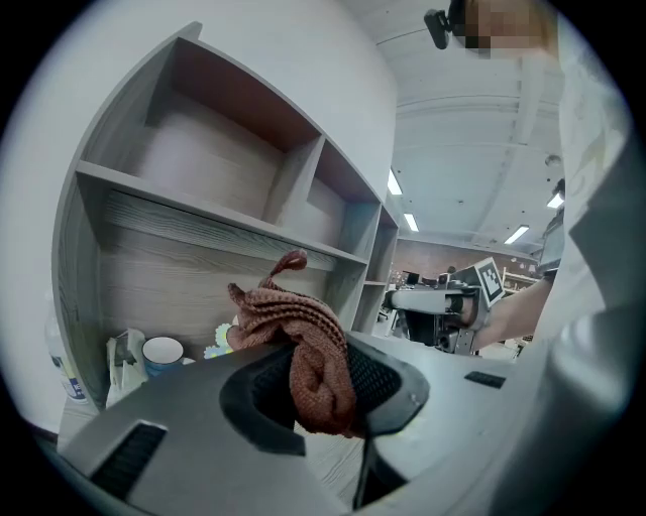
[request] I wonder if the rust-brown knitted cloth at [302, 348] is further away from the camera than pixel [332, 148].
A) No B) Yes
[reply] A) No
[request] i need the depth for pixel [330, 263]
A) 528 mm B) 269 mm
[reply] A) 528 mm
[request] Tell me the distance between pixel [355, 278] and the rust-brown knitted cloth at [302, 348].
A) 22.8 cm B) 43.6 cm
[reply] B) 43.6 cm
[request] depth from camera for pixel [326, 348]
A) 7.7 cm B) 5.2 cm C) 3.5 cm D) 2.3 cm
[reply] A) 7.7 cm
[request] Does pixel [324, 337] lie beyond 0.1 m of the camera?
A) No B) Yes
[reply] A) No
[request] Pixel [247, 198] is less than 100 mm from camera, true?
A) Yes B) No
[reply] B) No
